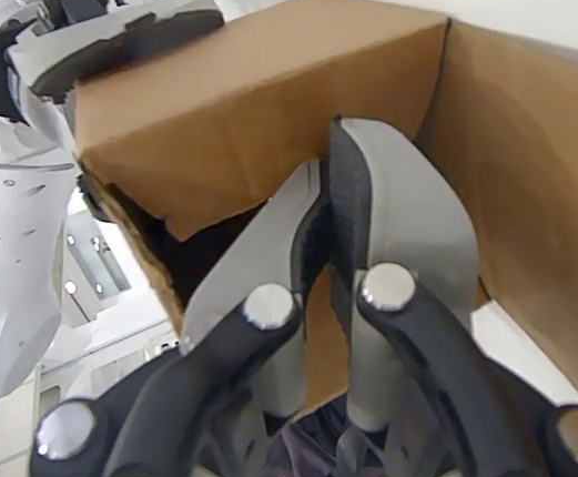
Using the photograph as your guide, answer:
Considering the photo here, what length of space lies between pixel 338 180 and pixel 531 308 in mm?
57

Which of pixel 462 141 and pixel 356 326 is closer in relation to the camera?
pixel 356 326

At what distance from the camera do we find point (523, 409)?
72mm

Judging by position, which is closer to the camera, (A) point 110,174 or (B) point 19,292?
(A) point 110,174

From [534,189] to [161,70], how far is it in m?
0.089

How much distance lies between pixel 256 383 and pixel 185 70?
74mm

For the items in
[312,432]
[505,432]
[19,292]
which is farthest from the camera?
[312,432]

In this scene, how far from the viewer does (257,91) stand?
10.4cm

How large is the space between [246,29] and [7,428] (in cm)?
609.5

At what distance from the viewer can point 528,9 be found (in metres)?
0.077

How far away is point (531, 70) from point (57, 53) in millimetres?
119

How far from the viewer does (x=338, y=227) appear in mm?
110

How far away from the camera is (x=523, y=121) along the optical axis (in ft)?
0.308

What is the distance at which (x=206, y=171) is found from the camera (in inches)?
4.35

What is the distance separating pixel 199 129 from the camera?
0.104 m

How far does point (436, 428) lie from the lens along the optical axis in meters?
0.075

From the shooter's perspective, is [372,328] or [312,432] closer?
[372,328]

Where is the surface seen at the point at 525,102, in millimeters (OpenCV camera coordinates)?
(43, -25, 90)

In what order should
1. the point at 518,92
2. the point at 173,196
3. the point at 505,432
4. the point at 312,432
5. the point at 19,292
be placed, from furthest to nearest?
1. the point at 312,432
2. the point at 19,292
3. the point at 173,196
4. the point at 518,92
5. the point at 505,432

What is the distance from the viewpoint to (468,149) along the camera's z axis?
0.386 ft

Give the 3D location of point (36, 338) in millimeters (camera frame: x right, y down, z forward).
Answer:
(-208, 79, 467)

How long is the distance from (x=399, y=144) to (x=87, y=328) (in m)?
6.437

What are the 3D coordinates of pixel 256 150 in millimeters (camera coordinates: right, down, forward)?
(-7, -19, 112)
